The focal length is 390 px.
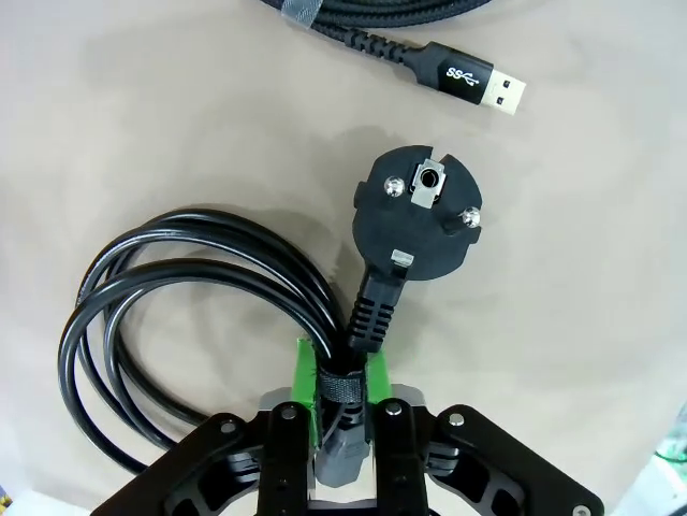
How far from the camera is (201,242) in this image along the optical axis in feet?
0.425

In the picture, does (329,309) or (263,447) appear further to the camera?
(329,309)

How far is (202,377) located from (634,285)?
20.6cm

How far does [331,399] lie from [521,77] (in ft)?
0.438

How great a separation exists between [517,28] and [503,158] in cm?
4.9

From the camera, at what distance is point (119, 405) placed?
16.8 centimetres

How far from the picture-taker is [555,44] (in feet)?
0.362

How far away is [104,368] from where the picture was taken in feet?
0.554

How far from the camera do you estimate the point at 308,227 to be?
139 mm

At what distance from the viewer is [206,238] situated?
0.129 m

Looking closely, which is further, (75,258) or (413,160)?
(75,258)

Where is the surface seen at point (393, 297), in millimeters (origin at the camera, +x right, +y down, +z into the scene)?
(16, 10, 122)

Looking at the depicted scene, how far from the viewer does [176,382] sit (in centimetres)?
16.9

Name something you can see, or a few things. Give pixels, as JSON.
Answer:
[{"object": "power cord", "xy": [165, 271]}]

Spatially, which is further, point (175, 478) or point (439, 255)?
point (439, 255)

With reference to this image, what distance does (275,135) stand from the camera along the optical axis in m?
0.127

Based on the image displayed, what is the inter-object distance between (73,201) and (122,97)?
0.166 feet

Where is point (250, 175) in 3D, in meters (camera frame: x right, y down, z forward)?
(-0.033, -0.032, 0.133)
